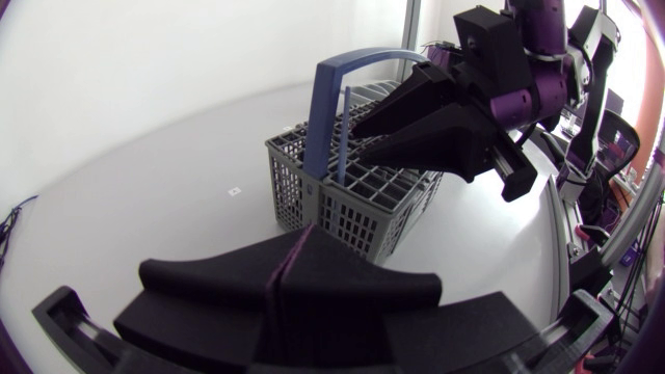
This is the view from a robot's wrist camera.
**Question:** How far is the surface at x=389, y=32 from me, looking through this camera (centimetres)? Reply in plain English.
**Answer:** Looks like 118.3 cm.

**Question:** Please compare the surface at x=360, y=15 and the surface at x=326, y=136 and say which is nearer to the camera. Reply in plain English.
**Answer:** the surface at x=326, y=136

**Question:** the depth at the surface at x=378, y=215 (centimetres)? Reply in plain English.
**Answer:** Maybe 16.2 cm.

